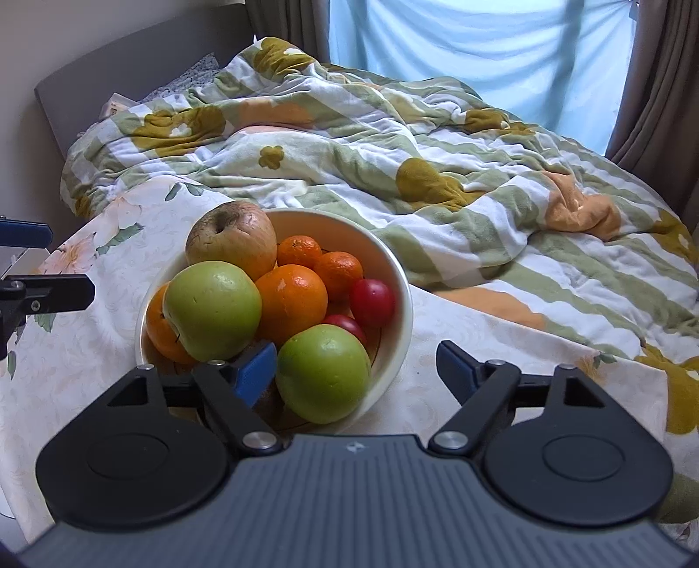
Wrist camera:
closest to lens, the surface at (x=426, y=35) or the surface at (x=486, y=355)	surface at (x=486, y=355)
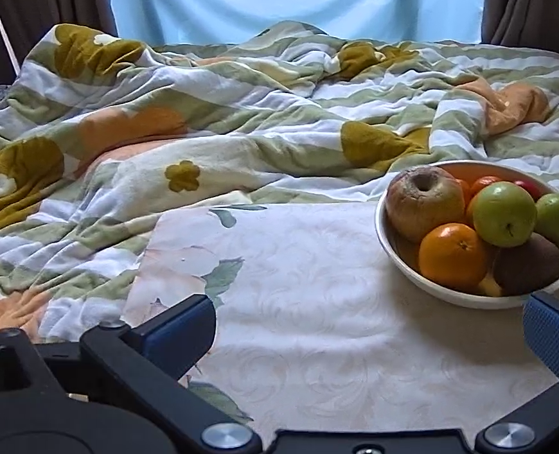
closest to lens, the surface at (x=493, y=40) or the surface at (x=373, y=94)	surface at (x=373, y=94)
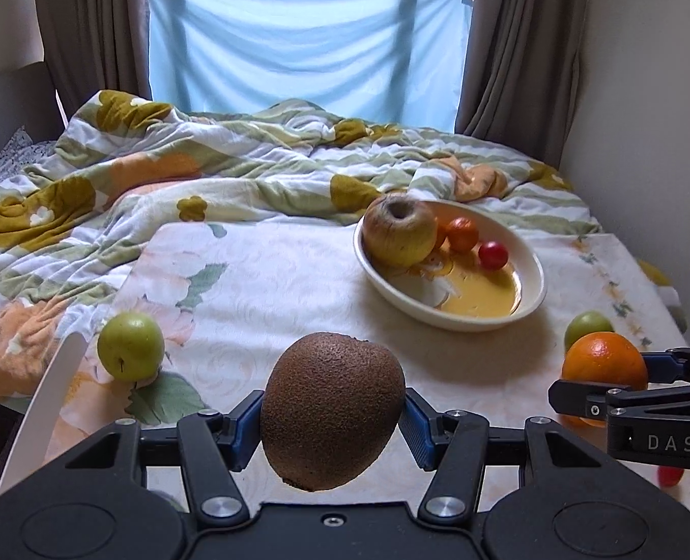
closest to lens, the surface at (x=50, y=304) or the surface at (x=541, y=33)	surface at (x=50, y=304)
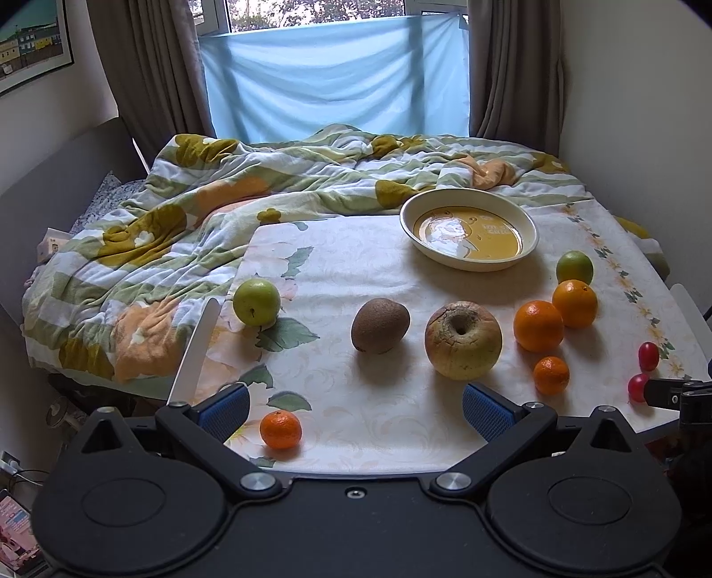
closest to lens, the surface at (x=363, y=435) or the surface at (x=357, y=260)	surface at (x=363, y=435)
